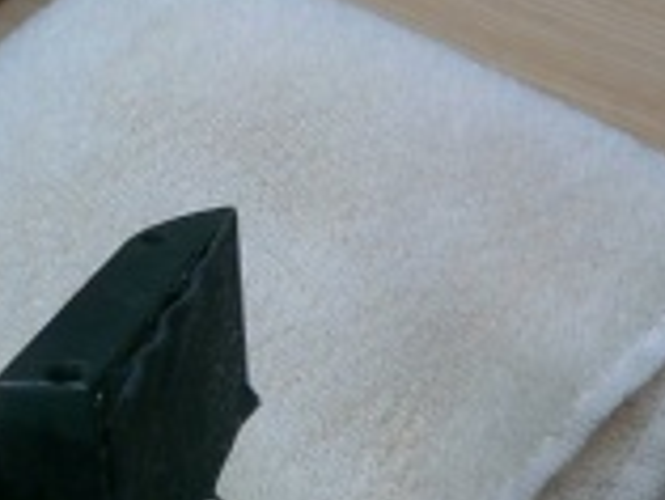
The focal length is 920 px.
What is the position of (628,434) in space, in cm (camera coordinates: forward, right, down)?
(12.6, 4.2, 2.6)

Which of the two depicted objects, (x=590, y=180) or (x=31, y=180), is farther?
(x=31, y=180)

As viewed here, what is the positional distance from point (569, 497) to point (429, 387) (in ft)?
0.087

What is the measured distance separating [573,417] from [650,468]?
13 mm

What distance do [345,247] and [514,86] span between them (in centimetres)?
4.2

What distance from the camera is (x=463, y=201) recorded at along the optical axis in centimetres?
14.8

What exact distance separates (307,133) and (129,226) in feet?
0.109

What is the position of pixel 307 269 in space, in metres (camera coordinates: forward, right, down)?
(0.154, -0.004, 0.003)

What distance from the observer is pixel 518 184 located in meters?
0.146

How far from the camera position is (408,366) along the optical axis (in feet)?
0.468

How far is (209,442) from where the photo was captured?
9.1 centimetres

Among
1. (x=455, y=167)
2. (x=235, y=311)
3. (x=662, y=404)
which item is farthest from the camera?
(x=455, y=167)

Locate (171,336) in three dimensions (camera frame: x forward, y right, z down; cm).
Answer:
(8.0, -1.3, 0.7)

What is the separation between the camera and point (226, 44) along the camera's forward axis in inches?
6.68

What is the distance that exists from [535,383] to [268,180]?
0.058 meters

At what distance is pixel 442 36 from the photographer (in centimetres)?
24.1

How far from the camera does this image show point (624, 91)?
217 mm

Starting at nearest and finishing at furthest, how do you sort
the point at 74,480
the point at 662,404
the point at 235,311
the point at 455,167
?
the point at 74,480, the point at 235,311, the point at 662,404, the point at 455,167

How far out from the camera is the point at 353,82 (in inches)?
6.38

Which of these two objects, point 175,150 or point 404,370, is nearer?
point 404,370

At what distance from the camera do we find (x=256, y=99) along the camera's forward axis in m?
0.164

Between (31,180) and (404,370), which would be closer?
(404,370)
